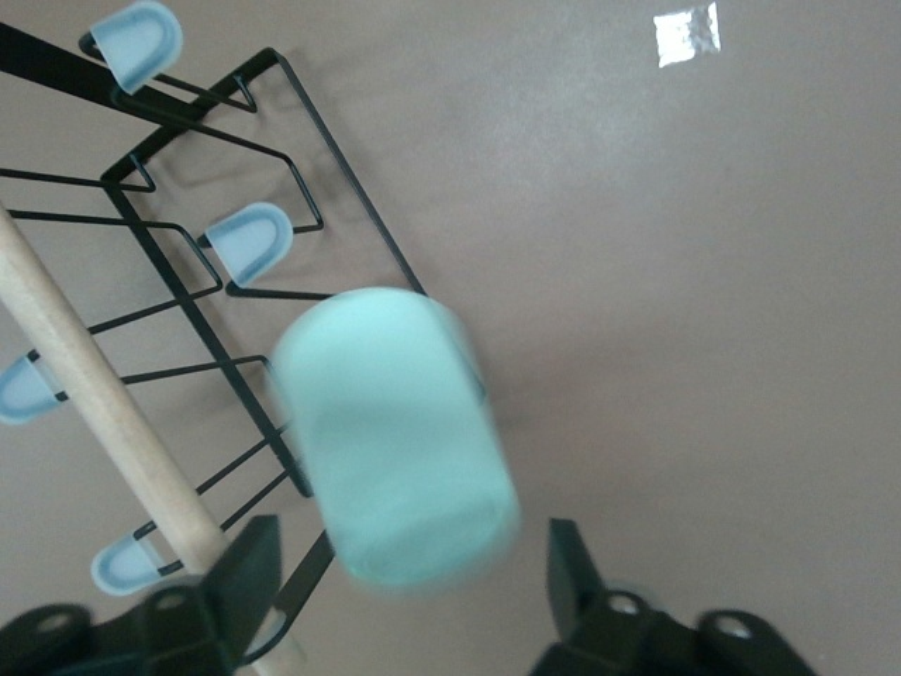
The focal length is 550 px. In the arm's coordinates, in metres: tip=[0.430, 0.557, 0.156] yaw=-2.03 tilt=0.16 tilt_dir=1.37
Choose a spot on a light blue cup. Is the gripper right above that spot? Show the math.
Light blue cup: at (380, 390)
Going straight down, the gripper lands at: (426, 518)
Gap right in the picture ≈ -0.016 m
Gap up in the picture ≈ 0.040 m
Picture right, in the arm's axes = (cos(yaw), sin(yaw)) = (cos(-2.03), sin(-2.03)) = (-0.443, -0.896)
Picture up, in the arm's axes = (-sin(yaw), cos(yaw)) = (0.896, -0.443)
Move = gap right * picture right + gap up * picture up = -0.016 * (-0.443, -0.896) + 0.040 * (0.896, -0.443) = (0.043, -0.003) m
Goal = tip + move = (0.430, 0.557) + (0.043, -0.003) = (0.473, 0.554) m
Length of the move = sqrt(0.043^2 + (-0.003)^2) = 0.043 m
Lined up (within 0.02 m)? 0.043 >= 0.02, so no
